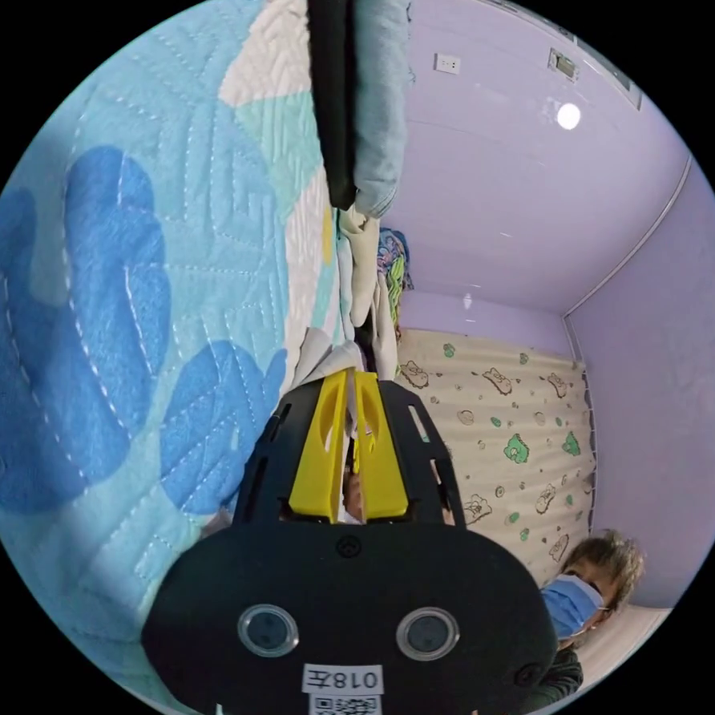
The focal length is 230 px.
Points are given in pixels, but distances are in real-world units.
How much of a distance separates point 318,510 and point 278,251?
0.423 ft

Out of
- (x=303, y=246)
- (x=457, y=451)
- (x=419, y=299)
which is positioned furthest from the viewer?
(x=419, y=299)

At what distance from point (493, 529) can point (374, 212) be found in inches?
70.31

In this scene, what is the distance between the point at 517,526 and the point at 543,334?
1.58m

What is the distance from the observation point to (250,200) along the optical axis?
83mm

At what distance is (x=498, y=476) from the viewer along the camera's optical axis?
4.008ft

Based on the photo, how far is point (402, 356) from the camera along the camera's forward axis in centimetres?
160.4

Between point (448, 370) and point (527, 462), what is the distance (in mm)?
905

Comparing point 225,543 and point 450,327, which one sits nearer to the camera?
point 225,543

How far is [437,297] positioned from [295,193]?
6.090 ft

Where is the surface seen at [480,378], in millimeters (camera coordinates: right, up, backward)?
(891, -143, -1498)

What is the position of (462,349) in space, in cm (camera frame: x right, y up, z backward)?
(78.3, 7.1, -159.9)

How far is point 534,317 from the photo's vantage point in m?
1.70

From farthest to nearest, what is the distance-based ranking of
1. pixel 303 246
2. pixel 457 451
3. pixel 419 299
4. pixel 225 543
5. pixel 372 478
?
pixel 419 299 → pixel 457 451 → pixel 303 246 → pixel 372 478 → pixel 225 543

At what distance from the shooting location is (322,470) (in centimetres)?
7.0

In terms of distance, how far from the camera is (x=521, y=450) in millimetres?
1271

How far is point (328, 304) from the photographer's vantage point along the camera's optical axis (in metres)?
0.28

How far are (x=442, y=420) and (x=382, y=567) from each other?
1510 mm

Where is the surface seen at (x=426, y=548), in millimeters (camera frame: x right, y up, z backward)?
(17, -46, -42)

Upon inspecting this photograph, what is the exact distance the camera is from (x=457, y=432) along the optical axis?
1357 mm

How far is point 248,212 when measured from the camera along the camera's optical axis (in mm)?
84

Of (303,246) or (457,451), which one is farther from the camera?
(457,451)

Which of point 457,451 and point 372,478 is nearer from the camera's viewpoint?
point 372,478
